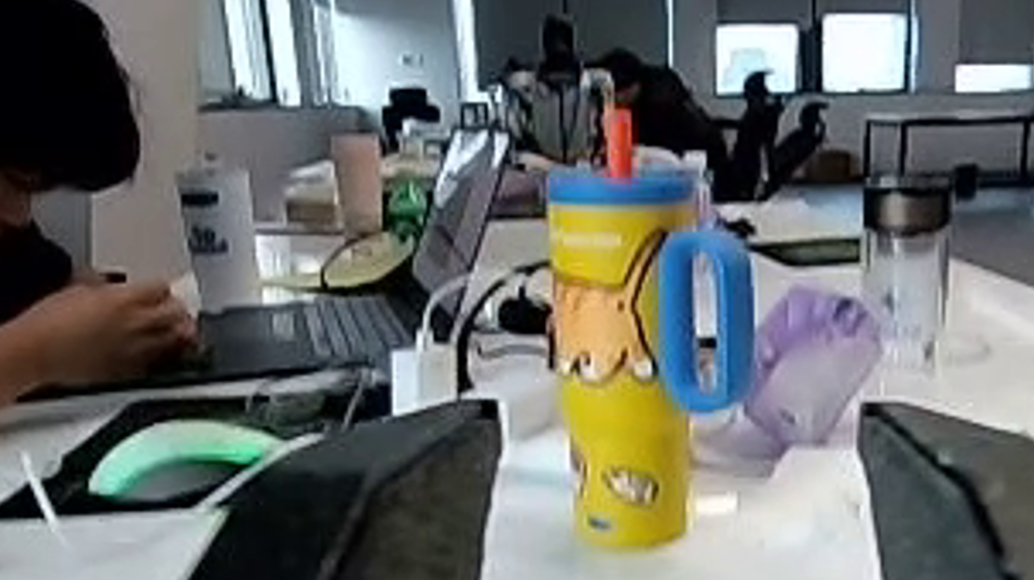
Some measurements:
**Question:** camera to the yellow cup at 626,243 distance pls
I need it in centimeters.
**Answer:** 55.2 centimeters.

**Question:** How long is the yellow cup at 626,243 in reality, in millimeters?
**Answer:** 211 millimeters.

